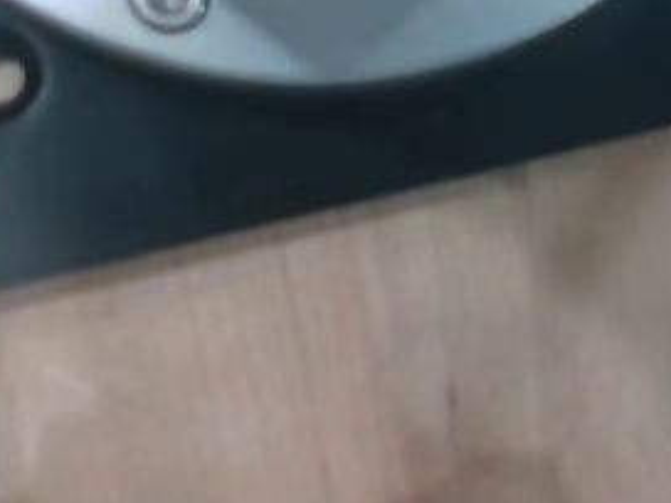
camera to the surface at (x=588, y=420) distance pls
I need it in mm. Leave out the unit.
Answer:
183
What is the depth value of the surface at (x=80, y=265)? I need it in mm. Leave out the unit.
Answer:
177
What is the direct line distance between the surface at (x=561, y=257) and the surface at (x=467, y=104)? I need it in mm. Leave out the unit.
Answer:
29
